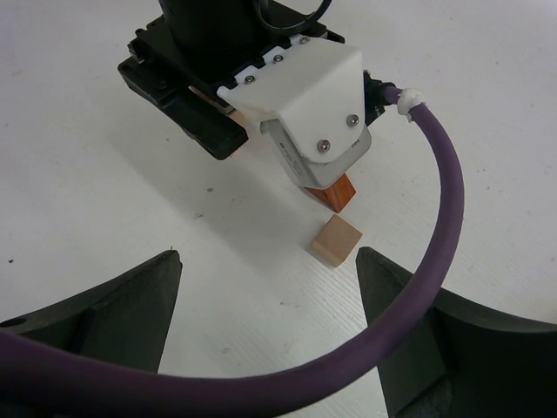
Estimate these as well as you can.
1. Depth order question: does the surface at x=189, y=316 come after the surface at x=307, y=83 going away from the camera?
yes
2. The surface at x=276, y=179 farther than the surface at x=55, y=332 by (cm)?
26.3
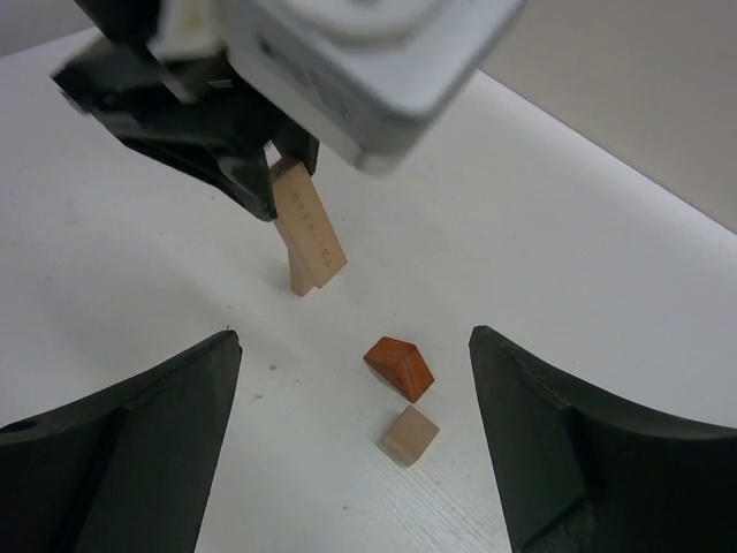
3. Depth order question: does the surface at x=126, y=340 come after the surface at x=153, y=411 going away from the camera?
yes
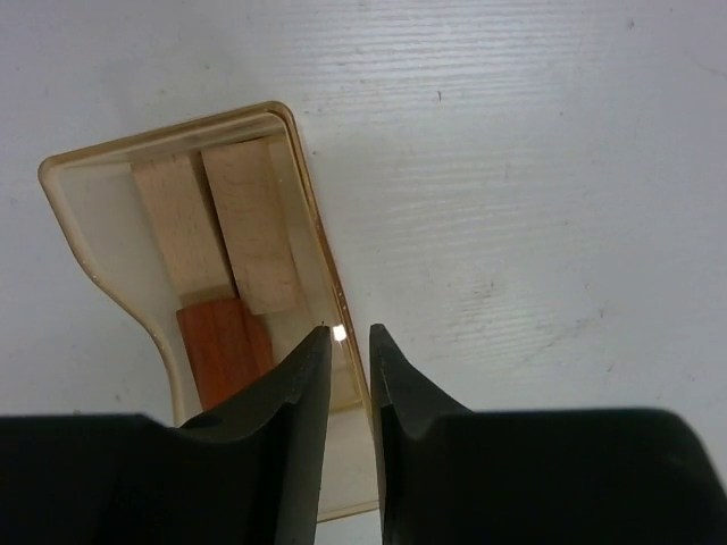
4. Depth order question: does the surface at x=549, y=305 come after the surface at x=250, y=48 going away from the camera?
yes
